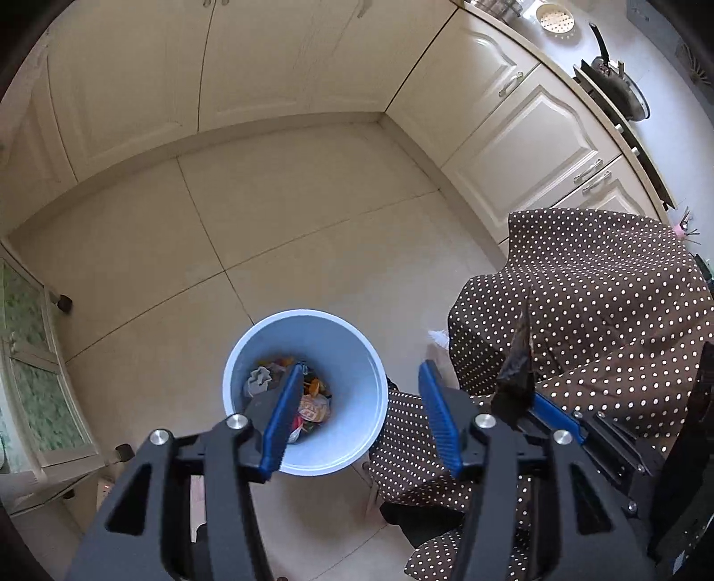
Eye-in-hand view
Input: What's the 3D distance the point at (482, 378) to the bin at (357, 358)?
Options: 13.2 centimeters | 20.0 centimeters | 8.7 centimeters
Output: 20.0 centimeters
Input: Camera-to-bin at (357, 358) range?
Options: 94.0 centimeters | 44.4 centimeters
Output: 44.4 centimeters
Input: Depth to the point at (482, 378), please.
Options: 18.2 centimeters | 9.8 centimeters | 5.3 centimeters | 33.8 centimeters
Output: 33.8 centimeters
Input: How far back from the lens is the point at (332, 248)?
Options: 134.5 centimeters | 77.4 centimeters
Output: 77.4 centimeters
